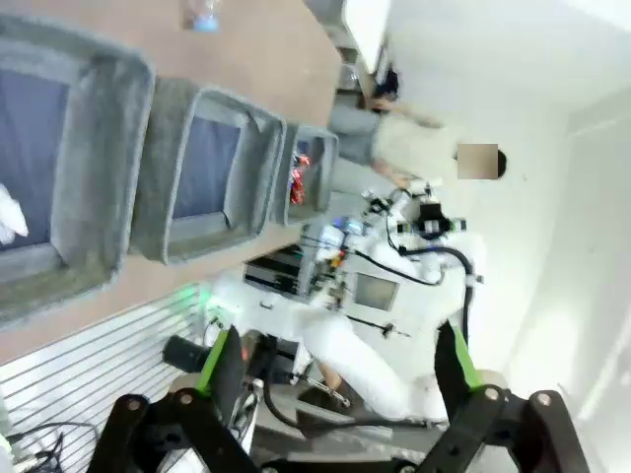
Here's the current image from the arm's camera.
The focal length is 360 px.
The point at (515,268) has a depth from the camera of 142 in.
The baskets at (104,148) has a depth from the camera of 12 in.
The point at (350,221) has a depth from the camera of 101 in.
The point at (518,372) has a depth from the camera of 124 in.
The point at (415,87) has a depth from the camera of 149 in.
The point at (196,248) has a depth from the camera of 20 in.
